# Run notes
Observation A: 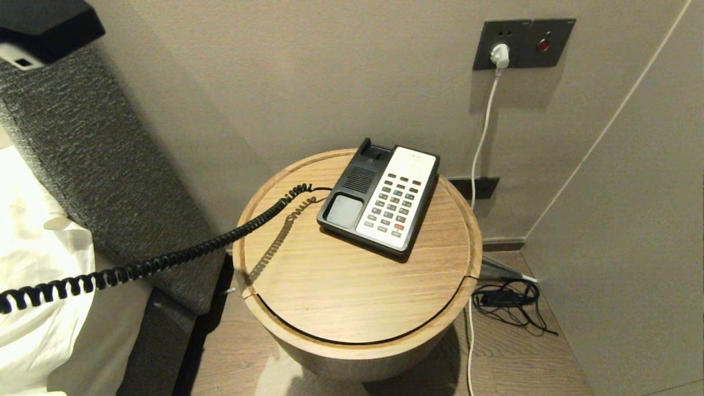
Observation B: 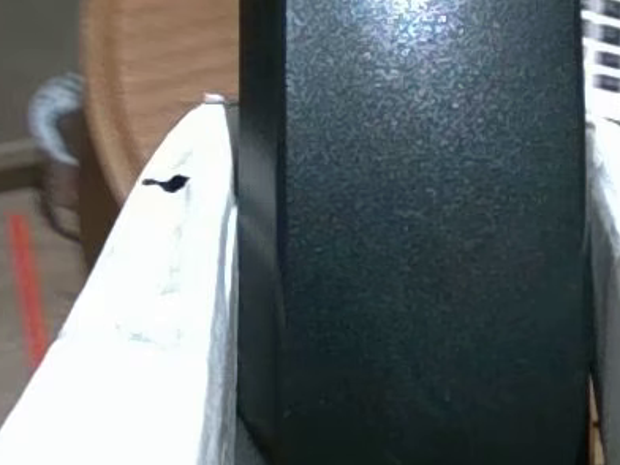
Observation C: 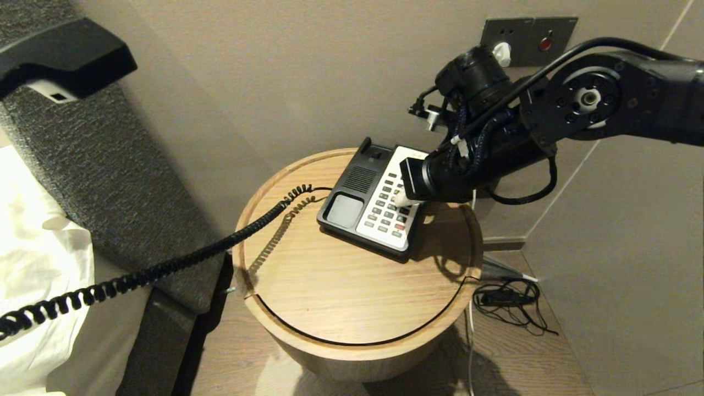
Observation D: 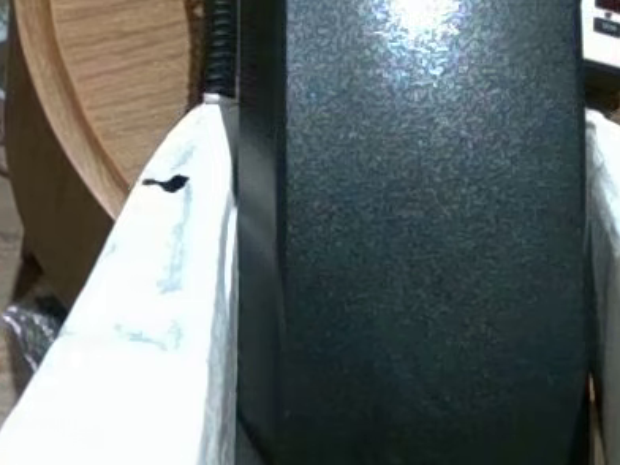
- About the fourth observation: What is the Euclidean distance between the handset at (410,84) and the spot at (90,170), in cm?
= 34.4
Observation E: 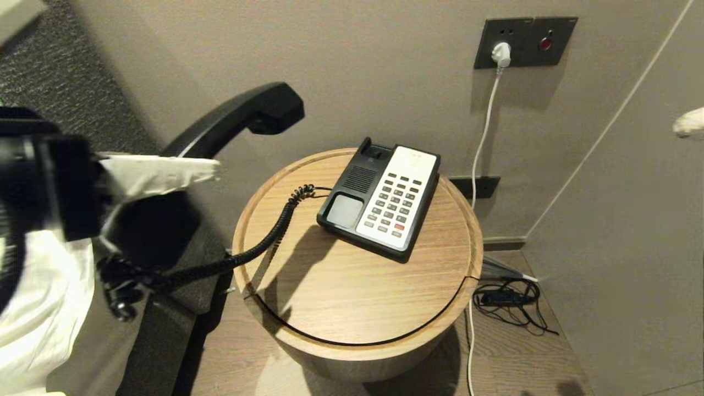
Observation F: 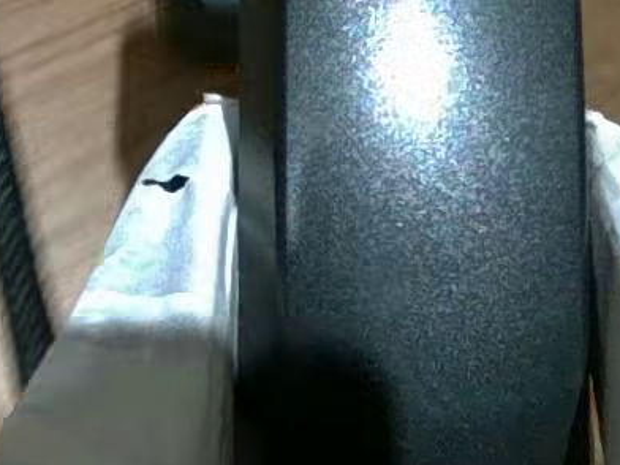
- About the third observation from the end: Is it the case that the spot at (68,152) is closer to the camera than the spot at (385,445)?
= No.
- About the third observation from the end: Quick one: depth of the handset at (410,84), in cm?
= 9.7
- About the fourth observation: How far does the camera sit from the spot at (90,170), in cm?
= 42.6
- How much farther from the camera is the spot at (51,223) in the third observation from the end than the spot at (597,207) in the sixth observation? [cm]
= 38.5
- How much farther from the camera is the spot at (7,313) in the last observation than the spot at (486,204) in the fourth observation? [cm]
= 22.9
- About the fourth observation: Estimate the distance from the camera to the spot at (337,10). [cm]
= 9.7
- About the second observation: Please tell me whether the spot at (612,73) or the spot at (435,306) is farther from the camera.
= spot at (612,73)
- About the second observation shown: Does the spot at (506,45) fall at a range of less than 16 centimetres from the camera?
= Yes.
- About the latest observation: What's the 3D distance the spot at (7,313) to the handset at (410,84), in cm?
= 25.4
